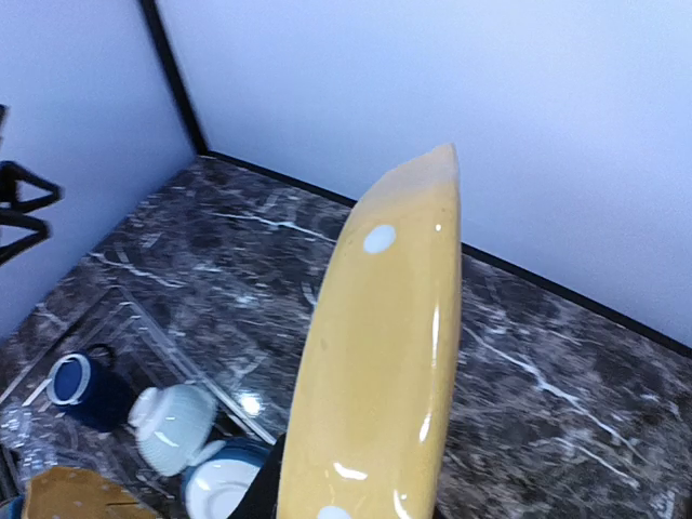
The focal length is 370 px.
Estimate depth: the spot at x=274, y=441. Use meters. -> Around 0.403 m.
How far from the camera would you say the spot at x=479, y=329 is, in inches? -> 18.3 in.
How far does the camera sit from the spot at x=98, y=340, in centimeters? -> 52.2 cm from the camera.
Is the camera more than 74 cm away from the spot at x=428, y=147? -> no
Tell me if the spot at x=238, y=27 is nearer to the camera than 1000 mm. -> yes
